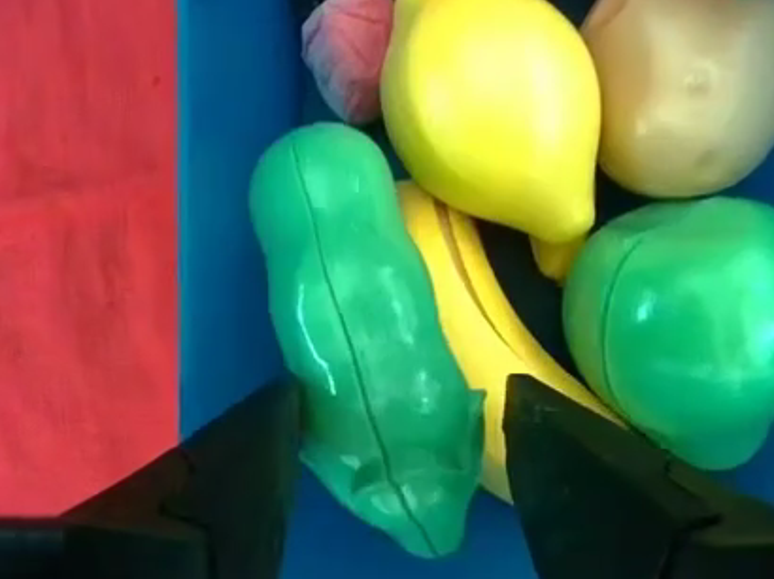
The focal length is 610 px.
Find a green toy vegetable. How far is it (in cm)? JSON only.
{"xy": [391, 447], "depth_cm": 10.2}
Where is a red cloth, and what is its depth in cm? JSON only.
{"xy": [23, 36], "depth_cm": 17.9}
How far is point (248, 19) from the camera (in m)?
0.127
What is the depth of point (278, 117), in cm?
14.0
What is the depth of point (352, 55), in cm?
14.0
